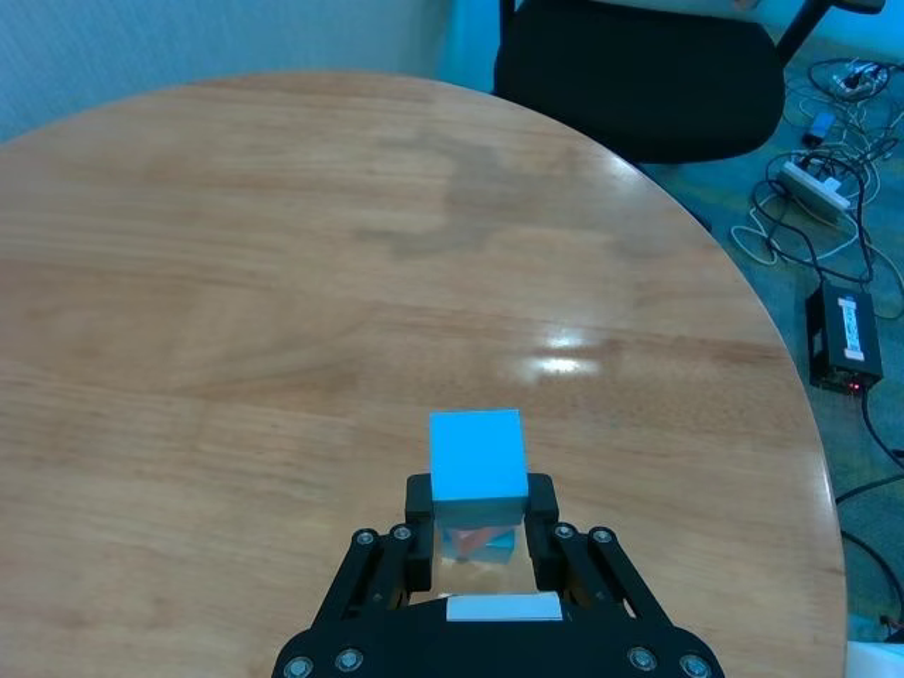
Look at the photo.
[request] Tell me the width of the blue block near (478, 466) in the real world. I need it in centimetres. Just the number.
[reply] 2.8
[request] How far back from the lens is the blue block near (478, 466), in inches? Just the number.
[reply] 6.6
